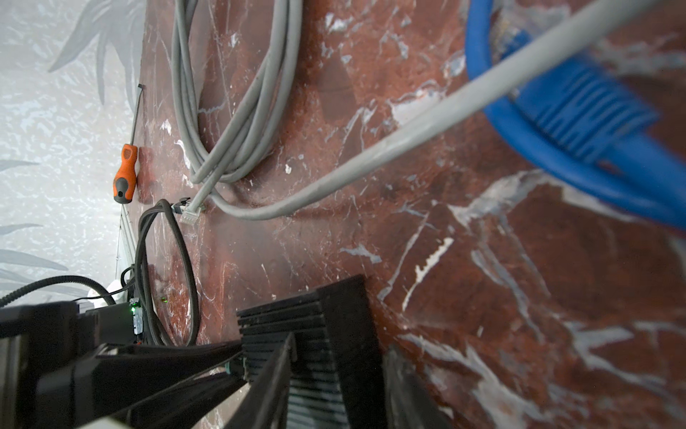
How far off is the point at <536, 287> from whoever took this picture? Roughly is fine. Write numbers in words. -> seven centimetres
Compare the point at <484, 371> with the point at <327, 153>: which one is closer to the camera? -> the point at <484, 371>
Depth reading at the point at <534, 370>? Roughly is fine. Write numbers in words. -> seven centimetres
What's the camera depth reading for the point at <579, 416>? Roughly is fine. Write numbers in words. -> six centimetres
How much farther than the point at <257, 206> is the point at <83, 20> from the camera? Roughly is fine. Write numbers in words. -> twenty-four centimetres
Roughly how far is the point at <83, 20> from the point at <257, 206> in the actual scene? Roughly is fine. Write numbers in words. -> fifty-three centimetres
